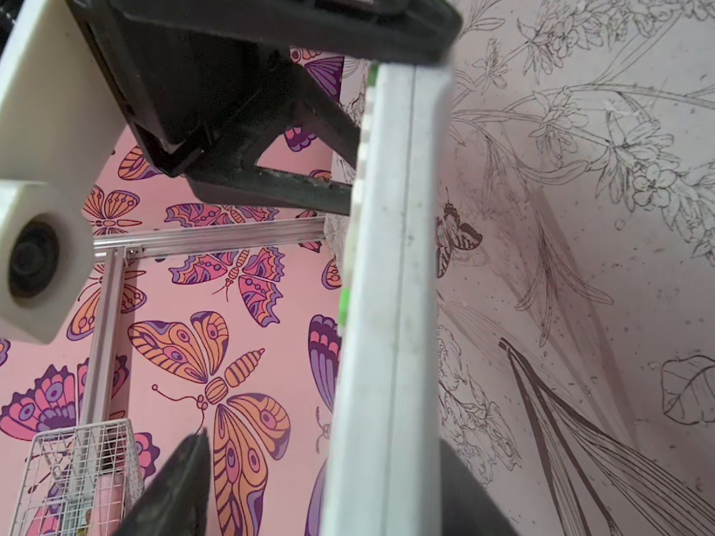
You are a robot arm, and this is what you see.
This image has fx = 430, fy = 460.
Of point (482,121) and point (432,488), which is a longer way from the camera?

Point (482,121), by depth.

which of point (388,293) and point (594,20) does the camera see from farther away

Point (594,20), I'd say.

Give me the depth of point (259,331).

Roughly 73.3 cm from the viewpoint.

